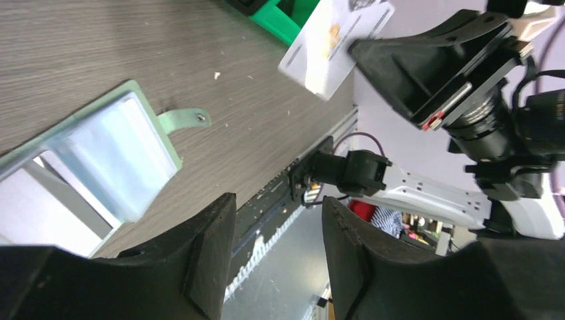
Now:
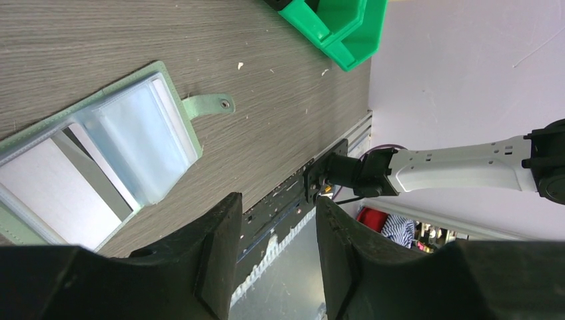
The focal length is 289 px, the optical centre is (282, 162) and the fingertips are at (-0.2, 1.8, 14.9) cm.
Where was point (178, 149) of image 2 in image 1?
[155, 164]
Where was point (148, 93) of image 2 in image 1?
[120, 114]
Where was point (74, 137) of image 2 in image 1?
[47, 164]
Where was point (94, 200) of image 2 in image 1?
[72, 222]
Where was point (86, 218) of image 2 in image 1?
[64, 240]
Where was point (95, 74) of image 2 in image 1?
[66, 99]
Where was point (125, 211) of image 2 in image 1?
[105, 229]
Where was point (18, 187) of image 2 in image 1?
out of view
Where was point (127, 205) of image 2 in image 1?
[106, 223]
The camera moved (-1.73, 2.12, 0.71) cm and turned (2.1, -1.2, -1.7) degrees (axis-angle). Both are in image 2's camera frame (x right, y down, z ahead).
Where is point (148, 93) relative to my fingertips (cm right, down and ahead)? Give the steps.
In image 1: (120, 114)
Lens distortion: small
With the camera's turn undone = (120, 114) rotated by (-2.1, 1.2, 1.7) degrees = (130, 121)
Parallax in y = 121 - 93 = 28 px
Pixels from centre = 121 - 162 = -41 px
Depth = (focal length × move down - pixels from centre × move ahead) / parallax = (289 × 2.12 - (-41) × 0.71) / 28 = (612.68 - (-29.11)) / 28 = 641.79 / 28 = 22.9 cm
Right of the camera = (x - centre x) × depth / focal length = (148 - 282) × 22.9 / 289 = -10.6 cm
Down from the camera = (y - centre y) × depth / focal length = (93 - 162) × 22.9 / 289 = -5.5 cm
Offset = (right, down, depth) - fingertips = (-10.6, -5.5, 22.9) - (-0.2, 1.8, 14.9) = (-10.4, -7.3, 8.0) cm
Between the fingers? no
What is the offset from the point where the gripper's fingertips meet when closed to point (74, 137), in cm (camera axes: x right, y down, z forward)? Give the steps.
In image 1: (47, 164)
Lens distortion: small
With the camera's turn undone = (47, 164) rotated by (-2.1, 1.2, 1.7) degrees = (57, 168)
Parallax in y = 168 - 137 = 31 px
Pixels from centre = 168 - 162 = 6 px
Depth = (focal length × move down - pixels from centre × move ahead) / parallax = (289 × 2.12 - 6 × 0.71) / 31 = (612.68 - 4.26) / 31 = 608.42 / 31 = 19.6 cm
Right of the camera ≈ -14.3 cm
Down from the camera ≈ -1.7 cm
Offset = (right, down, depth) - fingertips = (-14.3, -1.7, 19.6) - (-0.2, 1.8, 14.9) = (-14.1, -3.5, 4.7) cm
Between the fingers? no
